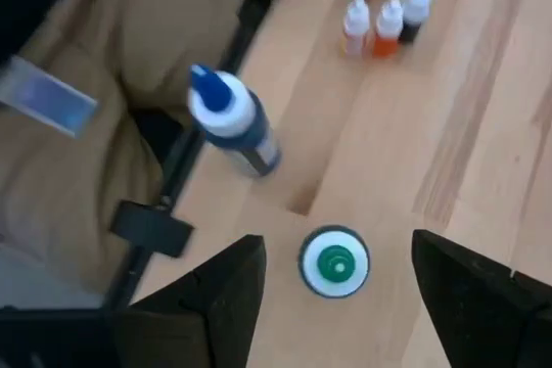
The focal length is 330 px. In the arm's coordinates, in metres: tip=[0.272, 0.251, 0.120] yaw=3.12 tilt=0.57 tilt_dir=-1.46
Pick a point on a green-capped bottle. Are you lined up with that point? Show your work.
Green-capped bottle: at (335, 262)
Going straight down, the gripper lands at: (339, 245)
Offset right in the image ≈ -0.002 m
Offset up in the image ≈ -0.007 m
Image right, in the arm's axes = (cos(yaw), sin(yaw)) = (cos(3.12), sin(3.12)) = (-1.000, 0.022)
Image up, in the arm's axes = (-sin(yaw), cos(yaw)) = (-0.022, -1.000)
Move = offset right · image right + offset up · image up = -0.002 · (-1.000, 0.022) + (-0.007) · (-0.022, -1.000) = (0.002, 0.007) m
Goal = tip + move = (0.272, 0.251) + (0.002, 0.007) = (0.274, 0.258) m
Length of the move = √(0.002² + 0.007²) = 0.007 m
Lined up (within 0.02 m)? 0.007 < 0.02, so yes
